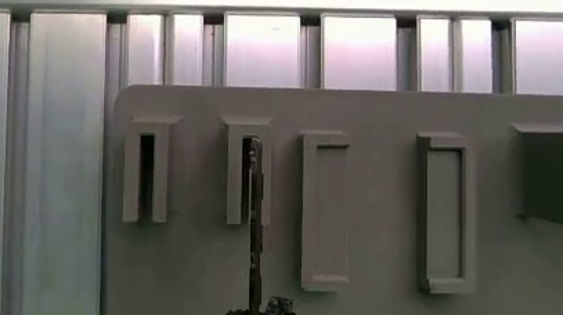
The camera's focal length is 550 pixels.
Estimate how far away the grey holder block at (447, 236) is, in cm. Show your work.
Physical size ~ 5.9 cm
Opposite edges: (447, 134), (447, 293)
Size in pixels = 293 - 134 = 159 px
Depth = focal length * physical size / size in pixels = 550 * 5.9 / 159 = 20.4 cm
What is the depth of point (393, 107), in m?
0.21
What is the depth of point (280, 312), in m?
0.15
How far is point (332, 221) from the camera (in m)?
0.20
